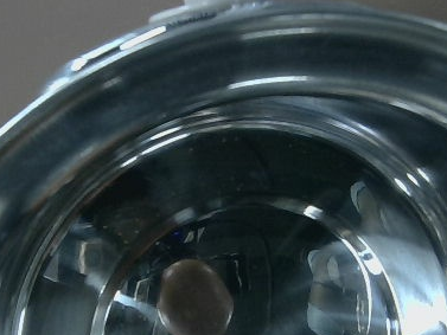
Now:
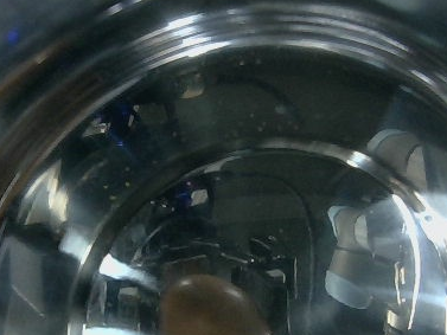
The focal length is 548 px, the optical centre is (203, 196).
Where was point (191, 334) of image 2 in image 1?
[198, 331]
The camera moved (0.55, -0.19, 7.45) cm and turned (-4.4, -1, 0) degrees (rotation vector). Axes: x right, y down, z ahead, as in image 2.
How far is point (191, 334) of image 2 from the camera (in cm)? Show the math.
In image 1: (198, 331)
Lens distortion: small
Without the rotation = (198, 331) rotated by (4.4, 1, 0) degrees = (208, 287)
Disparity in y = 287 - 334 = -47 px
Pixels from centre = 287 - 196 = 91 px
Depth = (focal length × move down - pixels from centre × move ahead) / disparity = (548 × (-0.19) - 91 × 7.45) / (-47) = (-104.12 - 677.95) / (-47) = -782.07 / (-47) = 16.6 cm
